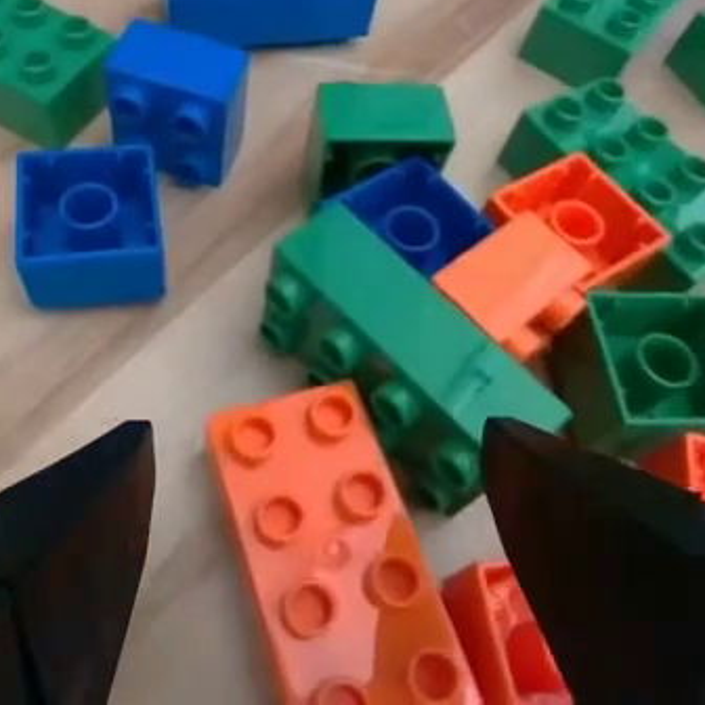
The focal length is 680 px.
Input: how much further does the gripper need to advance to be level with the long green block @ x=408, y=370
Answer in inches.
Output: 0.9 inches
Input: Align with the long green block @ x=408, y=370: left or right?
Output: right
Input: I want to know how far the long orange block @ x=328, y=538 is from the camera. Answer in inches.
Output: 4.8 inches
